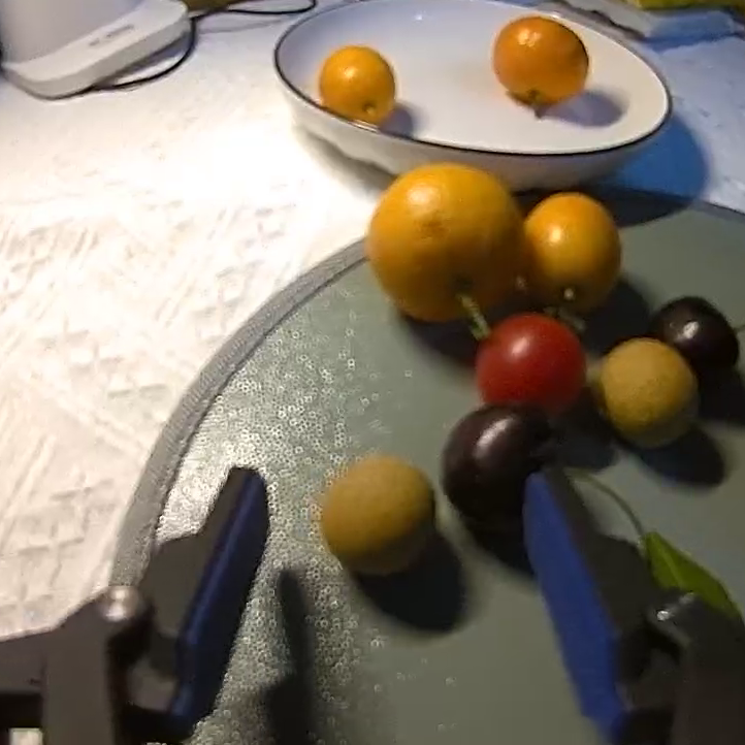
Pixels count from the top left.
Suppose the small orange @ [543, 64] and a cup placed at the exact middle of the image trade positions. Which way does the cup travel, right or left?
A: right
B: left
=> A
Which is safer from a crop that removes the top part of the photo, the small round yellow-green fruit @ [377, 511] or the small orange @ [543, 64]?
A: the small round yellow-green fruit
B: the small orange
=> A
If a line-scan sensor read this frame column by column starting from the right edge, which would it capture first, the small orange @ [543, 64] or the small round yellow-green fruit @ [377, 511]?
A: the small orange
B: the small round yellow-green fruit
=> A
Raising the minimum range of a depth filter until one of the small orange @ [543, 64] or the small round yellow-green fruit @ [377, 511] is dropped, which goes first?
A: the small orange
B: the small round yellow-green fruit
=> B
